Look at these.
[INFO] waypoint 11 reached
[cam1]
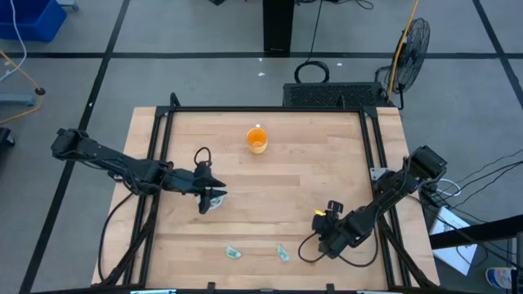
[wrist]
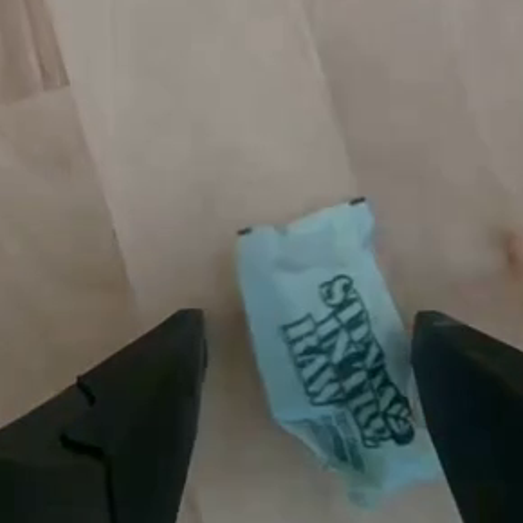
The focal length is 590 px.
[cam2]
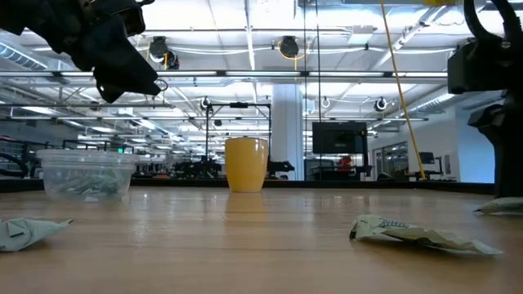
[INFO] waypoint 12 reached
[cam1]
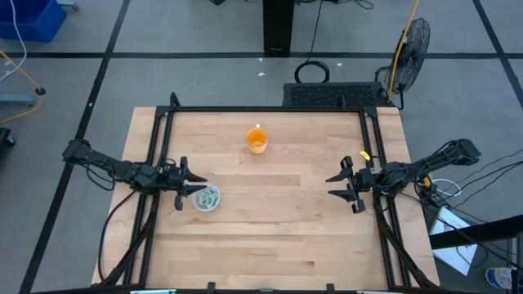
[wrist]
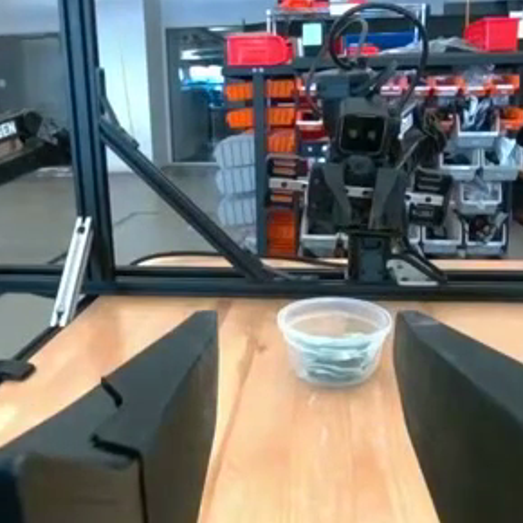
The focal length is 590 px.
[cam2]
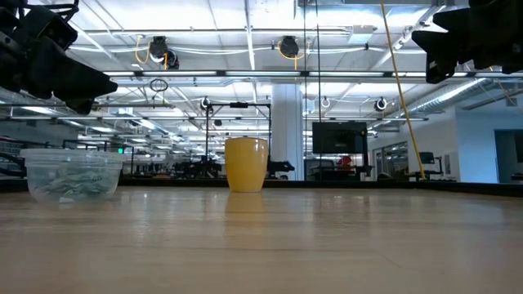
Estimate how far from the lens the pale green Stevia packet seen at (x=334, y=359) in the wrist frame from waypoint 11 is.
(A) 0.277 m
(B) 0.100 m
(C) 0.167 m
B
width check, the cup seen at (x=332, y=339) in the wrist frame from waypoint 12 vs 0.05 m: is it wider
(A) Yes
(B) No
A
